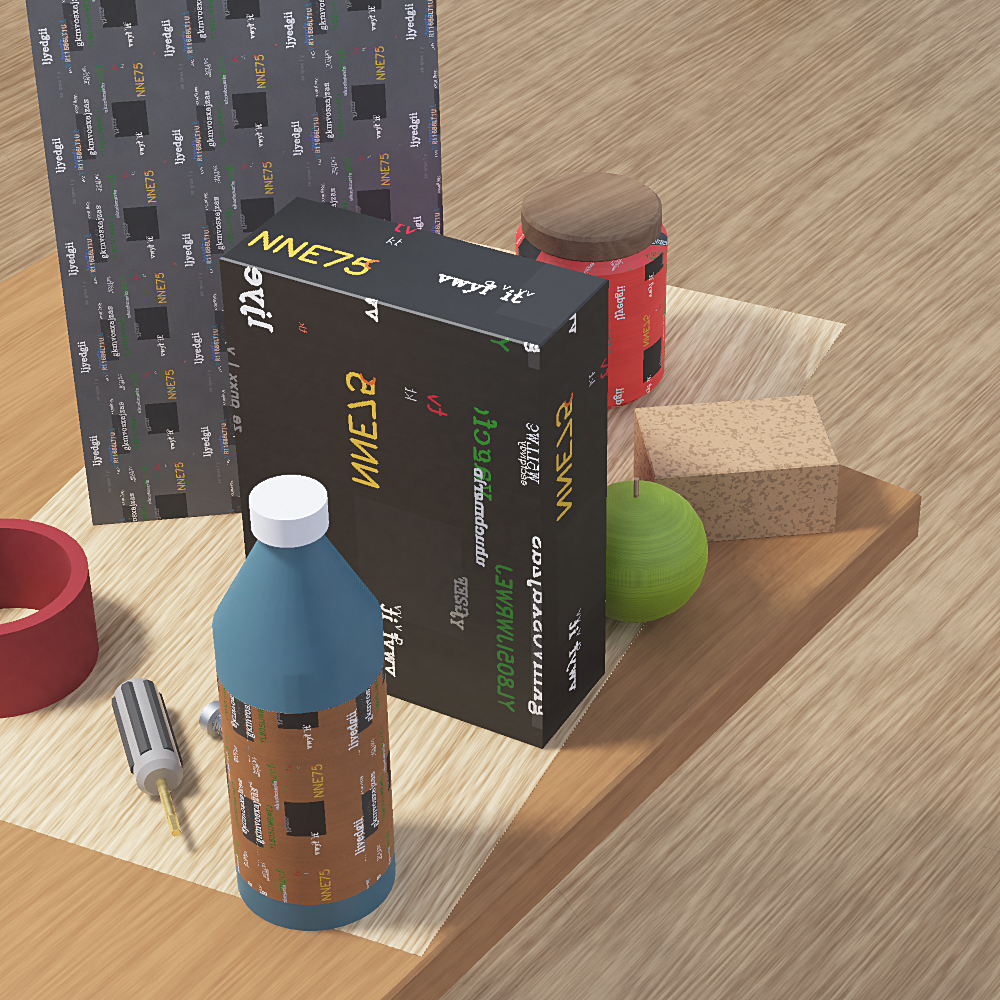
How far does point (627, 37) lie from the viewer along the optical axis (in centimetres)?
338.1

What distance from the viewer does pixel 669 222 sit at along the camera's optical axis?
9.819 ft

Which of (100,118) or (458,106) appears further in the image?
(458,106)

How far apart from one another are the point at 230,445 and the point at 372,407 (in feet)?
0.672

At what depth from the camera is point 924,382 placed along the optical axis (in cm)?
271.6

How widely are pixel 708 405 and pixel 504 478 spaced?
25.3 centimetres

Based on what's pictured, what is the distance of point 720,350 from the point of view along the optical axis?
4.841ft

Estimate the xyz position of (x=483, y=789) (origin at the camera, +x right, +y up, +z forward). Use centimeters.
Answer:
(-0.7, -12.8, 118.2)

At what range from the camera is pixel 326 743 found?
3.459 feet

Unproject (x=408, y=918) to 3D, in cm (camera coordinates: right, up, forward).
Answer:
(-3.8, -17.5, 111.6)

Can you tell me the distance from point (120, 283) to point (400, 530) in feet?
0.669

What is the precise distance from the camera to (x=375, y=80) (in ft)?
4.021

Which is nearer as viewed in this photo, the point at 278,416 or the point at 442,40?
the point at 278,416

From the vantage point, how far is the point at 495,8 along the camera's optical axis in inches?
136.10

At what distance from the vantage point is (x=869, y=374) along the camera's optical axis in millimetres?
2730

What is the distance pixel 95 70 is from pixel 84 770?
316 millimetres

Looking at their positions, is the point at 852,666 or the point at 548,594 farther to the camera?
the point at 852,666
